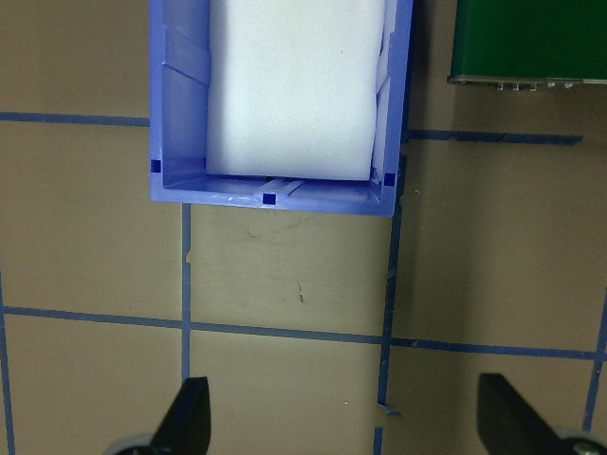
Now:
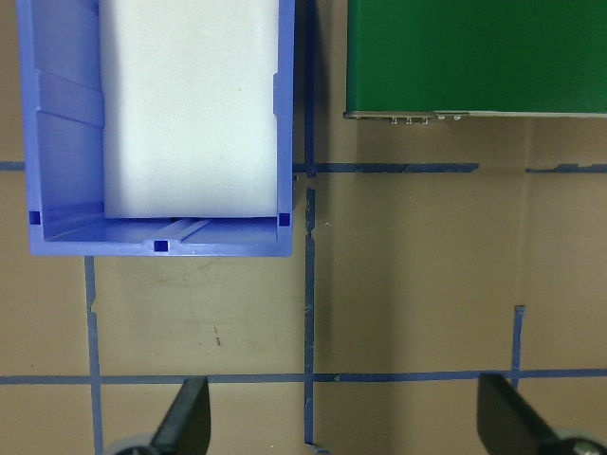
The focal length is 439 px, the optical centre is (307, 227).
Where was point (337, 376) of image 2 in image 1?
[414, 342]
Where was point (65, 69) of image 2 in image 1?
[184, 27]
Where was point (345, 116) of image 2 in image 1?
[449, 80]
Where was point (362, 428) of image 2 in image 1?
[436, 395]
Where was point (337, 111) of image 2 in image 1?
[436, 75]
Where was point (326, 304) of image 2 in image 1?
[409, 271]
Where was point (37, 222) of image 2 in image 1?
[157, 170]
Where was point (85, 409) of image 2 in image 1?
[175, 352]
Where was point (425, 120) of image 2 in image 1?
[534, 87]
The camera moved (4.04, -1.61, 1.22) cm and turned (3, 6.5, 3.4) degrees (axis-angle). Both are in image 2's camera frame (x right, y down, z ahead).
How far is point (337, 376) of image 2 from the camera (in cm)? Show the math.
Same point in image 1: (414, 342)
Lens distortion: small
With the camera's turn undone = (414, 342) rotated by (-3, -6.5, -3.4) degrees = (371, 359)
Parallax in x = 371 − 337 = 34 px
Pixels from centre = 371 − 307 = 64 px
Depth = (focal length × move right − pixels from centre × move ahead) ÷ parallax = (439 × 4.04 − 64 × 1.22) ÷ 34 = (1773.56 − 78.08) ÷ 34 = 1695.48 ÷ 34 = 49.9 cm
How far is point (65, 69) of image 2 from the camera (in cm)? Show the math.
Same point in image 1: (184, 27)
Lens distortion: small
With the camera's turn undone = (184, 27) rotated by (-3, -6.5, -3.4) degrees = (120, 56)
Parallax in x = 120 − 65 = 55 px
Pixels from centre = 120 − 307 = -187 px
Depth = (focal length × move right − pixels from centre × move ahead) ÷ parallax = (439 × 4.04 − (-187) × 1.22) ÷ 55 = (1773.56 − (-228.14)) ÷ 55 = 2001.7 ÷ 55 = 36.4 cm
